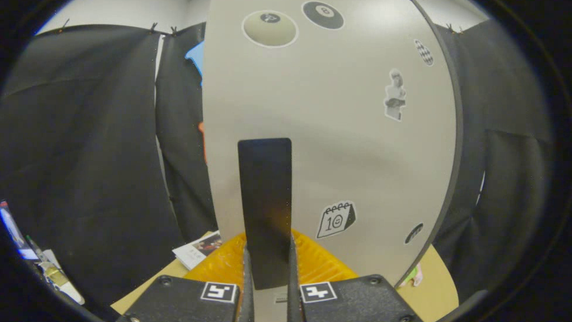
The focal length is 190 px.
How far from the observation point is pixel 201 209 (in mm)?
949

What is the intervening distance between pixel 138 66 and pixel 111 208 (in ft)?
2.818

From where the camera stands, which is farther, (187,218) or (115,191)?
(187,218)

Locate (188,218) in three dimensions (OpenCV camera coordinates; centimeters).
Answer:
(-56.3, 38.5, 97.2)

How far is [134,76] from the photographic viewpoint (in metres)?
0.667

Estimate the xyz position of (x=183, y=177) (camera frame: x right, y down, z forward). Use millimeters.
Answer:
(-547, 102, 926)

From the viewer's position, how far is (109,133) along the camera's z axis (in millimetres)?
614

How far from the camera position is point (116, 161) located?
2.159 feet

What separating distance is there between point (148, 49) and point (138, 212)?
3.421 feet

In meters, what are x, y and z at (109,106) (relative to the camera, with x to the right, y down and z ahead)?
(-0.832, -0.310, 0.589)

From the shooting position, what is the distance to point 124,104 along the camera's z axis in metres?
0.661

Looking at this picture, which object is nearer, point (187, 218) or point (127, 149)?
point (127, 149)

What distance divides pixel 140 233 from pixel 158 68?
1.076 metres

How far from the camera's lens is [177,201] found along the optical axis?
0.964 m

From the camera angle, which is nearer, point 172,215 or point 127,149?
point 127,149

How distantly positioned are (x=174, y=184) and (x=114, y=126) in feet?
1.645

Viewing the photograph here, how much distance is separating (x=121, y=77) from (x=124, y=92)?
105 mm

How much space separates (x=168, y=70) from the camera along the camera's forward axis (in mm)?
812

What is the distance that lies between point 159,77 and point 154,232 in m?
1.015

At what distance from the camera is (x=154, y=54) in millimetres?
727

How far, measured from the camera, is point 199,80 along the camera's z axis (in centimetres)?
83.5
